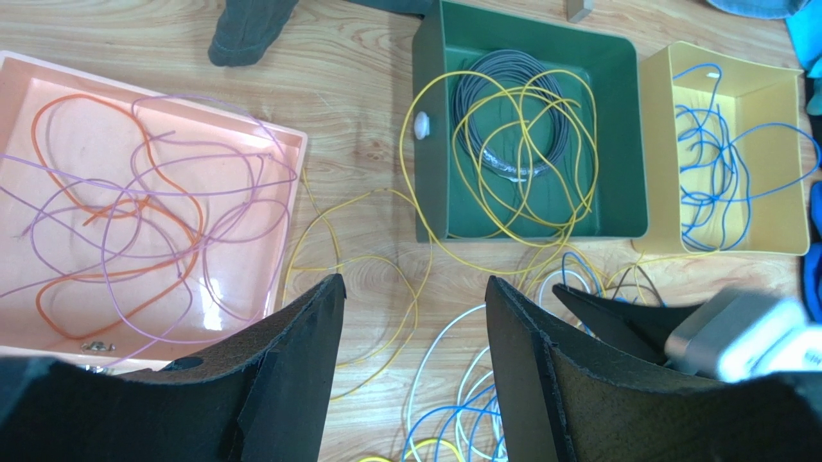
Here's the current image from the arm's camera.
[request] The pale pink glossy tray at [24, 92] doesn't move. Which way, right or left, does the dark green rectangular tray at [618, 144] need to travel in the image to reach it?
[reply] left
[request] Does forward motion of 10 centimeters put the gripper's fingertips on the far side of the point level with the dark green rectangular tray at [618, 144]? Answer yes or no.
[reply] no
